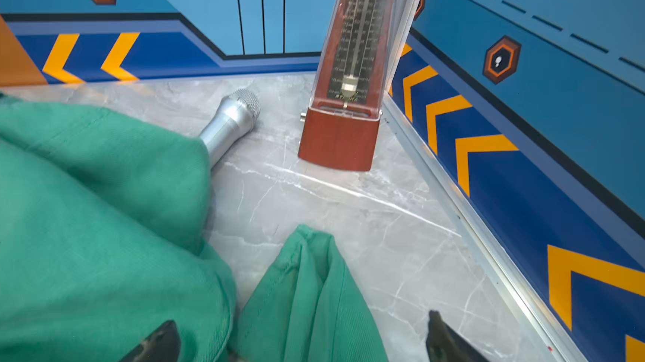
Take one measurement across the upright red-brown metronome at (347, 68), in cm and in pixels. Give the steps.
True span ≈ 6.7 cm
Edge pixels: (319, 64), (385, 74)
Apparent span = √((385 - 319)² + (74 - 64)²) = 67 px
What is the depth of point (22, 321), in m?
0.110
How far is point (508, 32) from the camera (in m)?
0.284
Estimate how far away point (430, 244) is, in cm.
26.0
